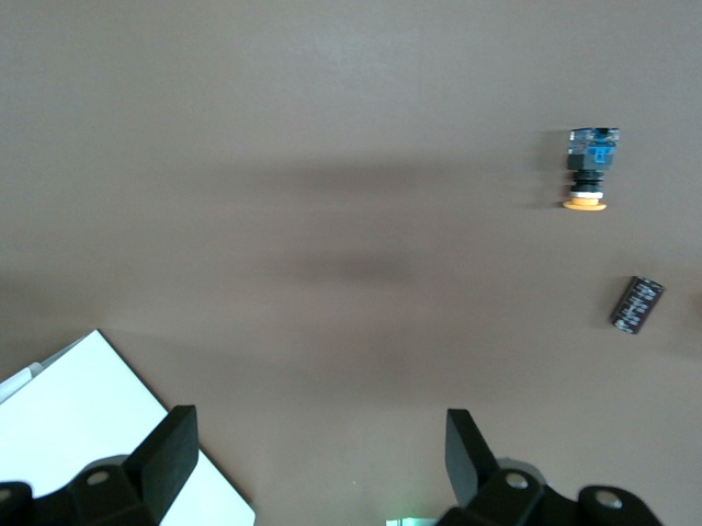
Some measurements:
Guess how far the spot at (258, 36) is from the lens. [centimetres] 40.5
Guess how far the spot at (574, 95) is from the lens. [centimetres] 41.7
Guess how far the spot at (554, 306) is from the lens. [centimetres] 49.8
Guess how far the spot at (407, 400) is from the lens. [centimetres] 55.0
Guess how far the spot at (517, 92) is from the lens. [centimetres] 41.7
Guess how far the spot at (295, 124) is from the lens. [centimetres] 43.3
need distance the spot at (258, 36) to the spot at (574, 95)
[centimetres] 31.5
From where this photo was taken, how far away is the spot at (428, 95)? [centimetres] 42.0
